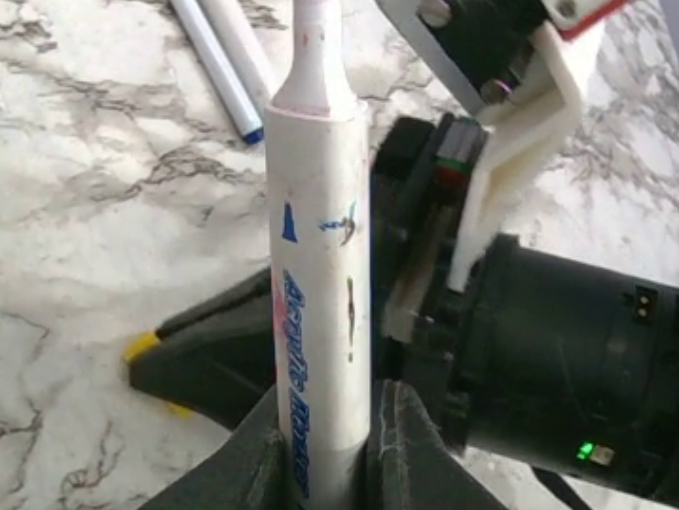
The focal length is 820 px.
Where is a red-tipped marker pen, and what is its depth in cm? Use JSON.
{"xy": [317, 135], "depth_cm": 9.2}
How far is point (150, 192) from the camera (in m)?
0.300
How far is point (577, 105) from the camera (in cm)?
15.6
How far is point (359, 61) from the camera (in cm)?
41.5
